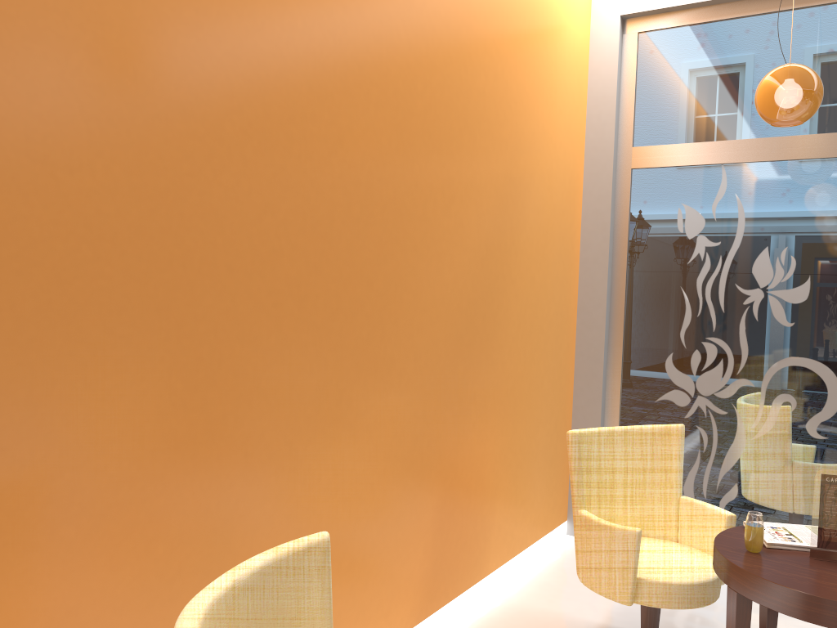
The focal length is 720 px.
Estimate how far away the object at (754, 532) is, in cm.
274.5
